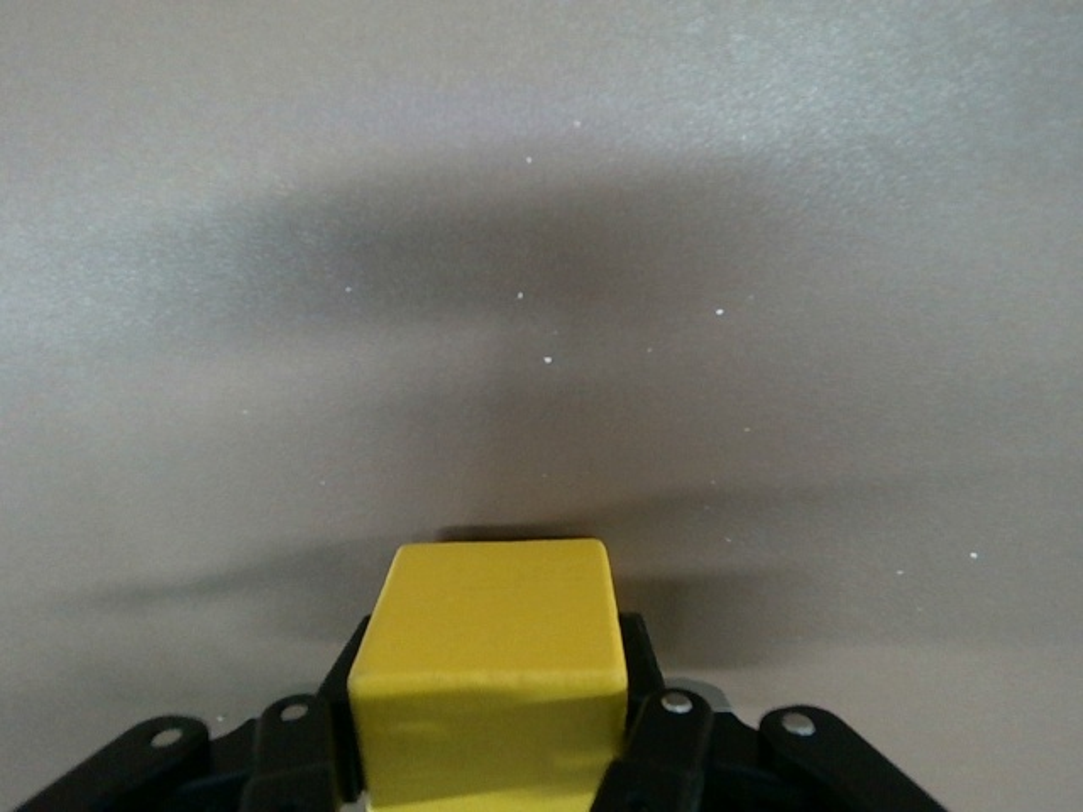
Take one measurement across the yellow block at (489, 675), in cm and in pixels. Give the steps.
Actual size ~ 4.8 cm
Edge pixels: (351, 675), (625, 675)
Apparent size = 625 - 351 = 274 px
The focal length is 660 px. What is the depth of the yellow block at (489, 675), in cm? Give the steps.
Depth = focal length * actual size / apparent size = 660 * 4.8 / 274 = 11.6 cm
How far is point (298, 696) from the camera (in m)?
0.12
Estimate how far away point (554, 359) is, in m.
0.14
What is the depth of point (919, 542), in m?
0.15
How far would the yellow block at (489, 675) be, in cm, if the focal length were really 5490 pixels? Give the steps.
Depth = focal length * actual size / apparent size = 5490 * 4.8 / 274 = 96.2 cm
